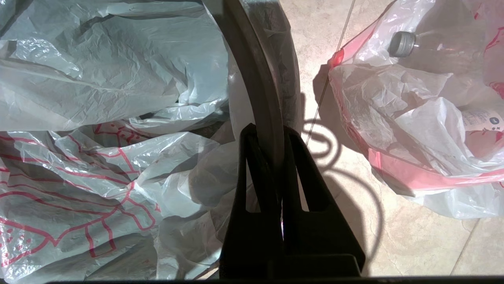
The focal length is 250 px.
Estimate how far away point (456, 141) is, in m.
0.14
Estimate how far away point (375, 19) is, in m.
0.32
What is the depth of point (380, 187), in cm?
39.9
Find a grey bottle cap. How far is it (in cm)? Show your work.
Position in the image: (401, 43)
Edge pixels: (398, 57), (406, 31)
Apparent span = sqrt((406 - 398)^2 + (57 - 31)^2) = 27 px
Actual span: about 3.0 cm
Depth = focal length * actual span / apparent span = 250 * 3.0 / 27 = 27.8 cm
